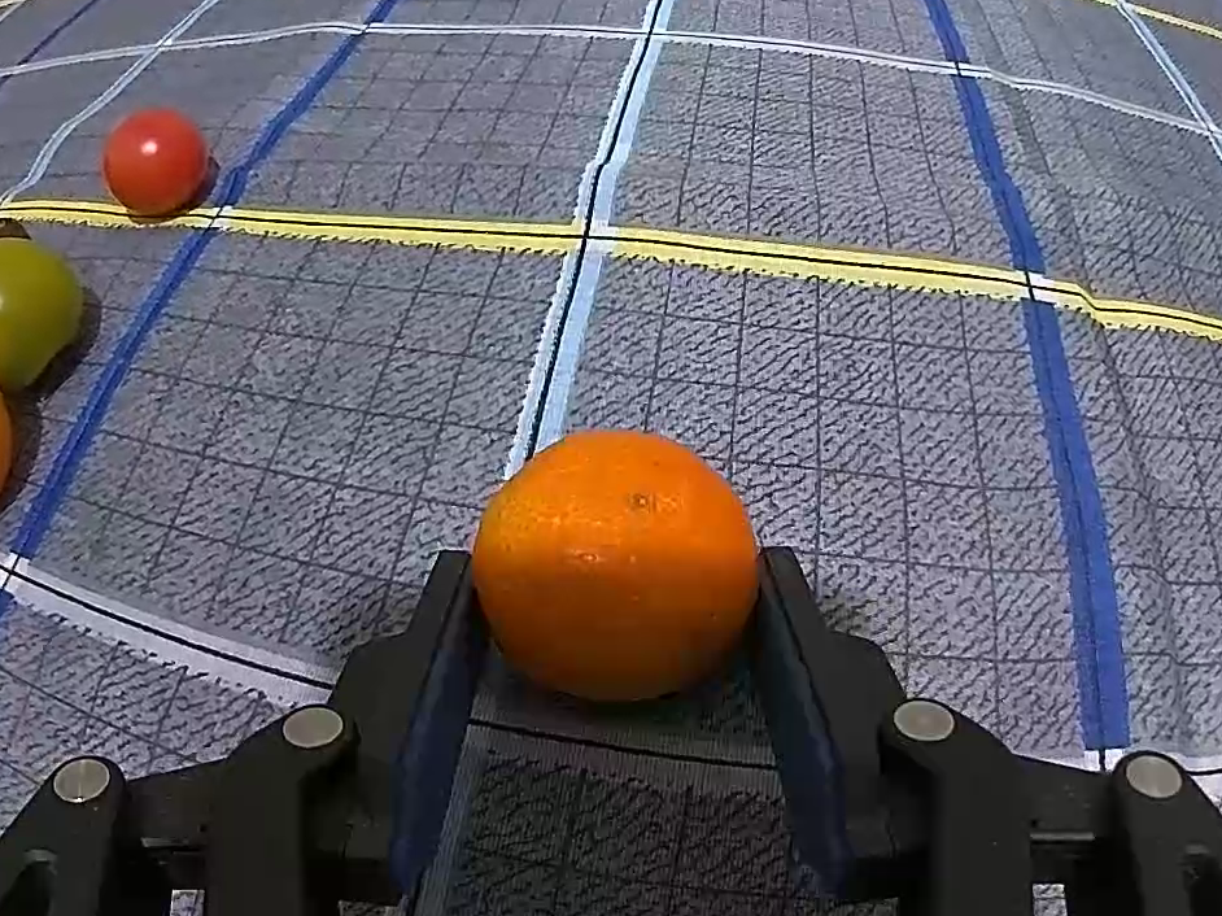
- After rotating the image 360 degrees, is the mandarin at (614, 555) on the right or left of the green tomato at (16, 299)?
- right
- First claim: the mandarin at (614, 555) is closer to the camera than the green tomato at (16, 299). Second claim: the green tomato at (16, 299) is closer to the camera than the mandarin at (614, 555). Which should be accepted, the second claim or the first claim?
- the first claim
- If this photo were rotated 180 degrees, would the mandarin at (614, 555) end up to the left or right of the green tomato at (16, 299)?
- left
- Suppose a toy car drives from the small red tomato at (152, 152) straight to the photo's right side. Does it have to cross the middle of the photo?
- yes
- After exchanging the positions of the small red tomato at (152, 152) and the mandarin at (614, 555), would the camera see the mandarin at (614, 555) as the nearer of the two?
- no
